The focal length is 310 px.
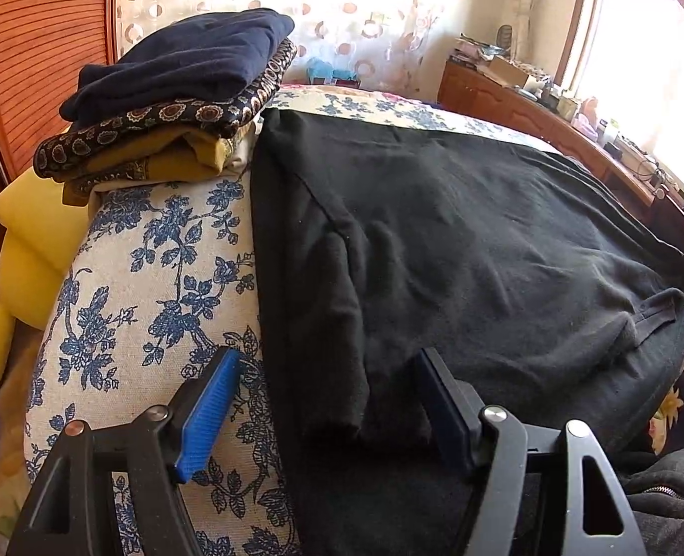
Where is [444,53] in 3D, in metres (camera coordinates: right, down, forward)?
(0.752, -1.583, 1.672)

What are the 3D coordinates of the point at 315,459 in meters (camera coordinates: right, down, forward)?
(-0.008, 0.064, 0.095)

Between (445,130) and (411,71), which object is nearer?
(445,130)

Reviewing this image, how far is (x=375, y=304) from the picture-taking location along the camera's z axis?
131 millimetres

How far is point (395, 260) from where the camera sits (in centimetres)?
14.7

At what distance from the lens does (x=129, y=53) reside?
0.168 metres

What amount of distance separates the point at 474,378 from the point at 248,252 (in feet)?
0.411

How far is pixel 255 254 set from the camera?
0.152 meters

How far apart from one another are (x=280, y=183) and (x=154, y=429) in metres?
0.155

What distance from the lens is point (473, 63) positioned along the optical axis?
5.030ft

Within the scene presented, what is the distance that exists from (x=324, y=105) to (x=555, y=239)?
279mm

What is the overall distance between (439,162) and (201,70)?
0.193m

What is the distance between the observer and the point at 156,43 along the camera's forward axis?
6.88 inches

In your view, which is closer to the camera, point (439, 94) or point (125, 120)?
point (125, 120)

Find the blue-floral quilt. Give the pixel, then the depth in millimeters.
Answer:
[149, 280], 133 millimeters

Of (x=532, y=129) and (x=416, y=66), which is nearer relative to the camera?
(x=532, y=129)

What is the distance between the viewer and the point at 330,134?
231mm

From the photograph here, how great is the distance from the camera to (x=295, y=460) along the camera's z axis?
94 mm

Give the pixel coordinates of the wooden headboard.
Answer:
(34, 65)
